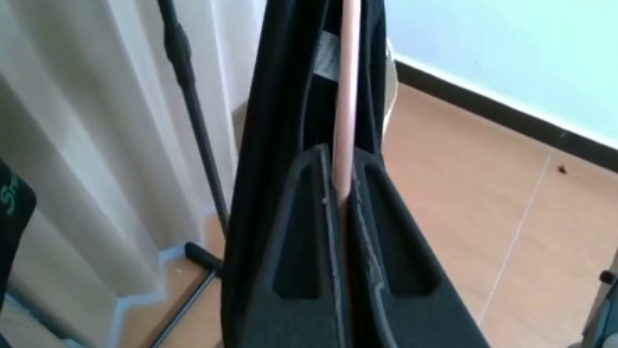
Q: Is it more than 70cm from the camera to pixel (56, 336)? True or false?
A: True.
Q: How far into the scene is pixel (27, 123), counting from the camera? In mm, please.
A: 666mm.
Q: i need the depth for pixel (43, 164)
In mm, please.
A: 729mm.
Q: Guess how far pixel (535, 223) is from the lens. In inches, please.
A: 56in.
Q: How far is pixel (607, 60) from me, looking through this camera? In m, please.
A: 1.35m.
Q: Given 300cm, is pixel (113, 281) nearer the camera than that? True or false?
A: True.
